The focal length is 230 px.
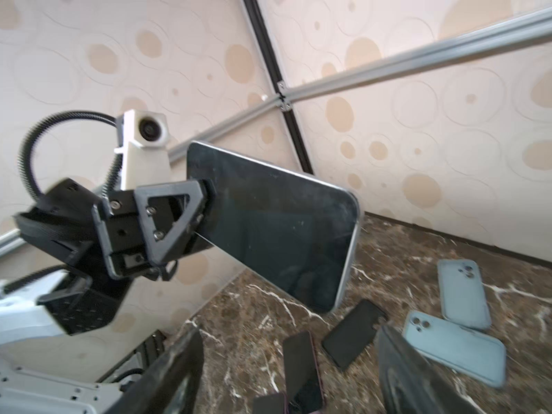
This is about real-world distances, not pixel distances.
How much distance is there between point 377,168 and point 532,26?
0.413 metres

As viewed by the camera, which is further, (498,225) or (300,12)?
(300,12)

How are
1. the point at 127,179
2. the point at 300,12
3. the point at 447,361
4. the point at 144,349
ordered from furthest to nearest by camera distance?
the point at 144,349, the point at 300,12, the point at 447,361, the point at 127,179

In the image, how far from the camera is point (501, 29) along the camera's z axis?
1.075 feet

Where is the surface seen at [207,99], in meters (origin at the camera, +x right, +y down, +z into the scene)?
(-0.201, -0.301, 0.707)

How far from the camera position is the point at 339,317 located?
53.4 cm

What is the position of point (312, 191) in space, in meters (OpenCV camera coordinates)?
(0.020, -0.008, 0.121)

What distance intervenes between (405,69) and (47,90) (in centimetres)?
76.1

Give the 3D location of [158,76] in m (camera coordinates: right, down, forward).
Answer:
(-0.306, -0.323, 0.630)

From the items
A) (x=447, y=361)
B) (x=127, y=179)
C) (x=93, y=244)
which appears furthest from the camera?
(x=447, y=361)

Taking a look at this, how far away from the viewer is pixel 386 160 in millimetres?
649

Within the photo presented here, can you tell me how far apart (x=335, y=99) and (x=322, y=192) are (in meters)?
0.649

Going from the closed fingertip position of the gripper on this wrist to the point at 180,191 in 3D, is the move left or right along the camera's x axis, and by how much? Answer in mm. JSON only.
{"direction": "left", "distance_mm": 79}

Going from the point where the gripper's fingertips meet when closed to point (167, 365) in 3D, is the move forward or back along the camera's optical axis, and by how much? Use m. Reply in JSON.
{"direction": "back", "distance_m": 0.021}

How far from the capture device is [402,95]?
1.708ft

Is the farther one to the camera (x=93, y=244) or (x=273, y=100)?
(x=273, y=100)

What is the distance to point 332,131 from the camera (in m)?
0.754

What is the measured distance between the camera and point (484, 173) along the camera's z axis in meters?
0.474

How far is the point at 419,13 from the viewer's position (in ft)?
1.365

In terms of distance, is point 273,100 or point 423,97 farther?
point 273,100

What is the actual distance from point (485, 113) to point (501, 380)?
434 millimetres

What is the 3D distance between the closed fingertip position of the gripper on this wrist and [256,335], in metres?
0.557

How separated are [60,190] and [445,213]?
29.84 inches

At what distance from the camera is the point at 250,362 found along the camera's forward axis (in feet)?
1.777

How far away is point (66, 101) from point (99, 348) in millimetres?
604

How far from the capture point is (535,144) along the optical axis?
38.6 centimetres

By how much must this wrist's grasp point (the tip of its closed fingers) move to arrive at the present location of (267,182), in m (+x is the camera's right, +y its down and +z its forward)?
(-0.010, -0.064, 0.045)
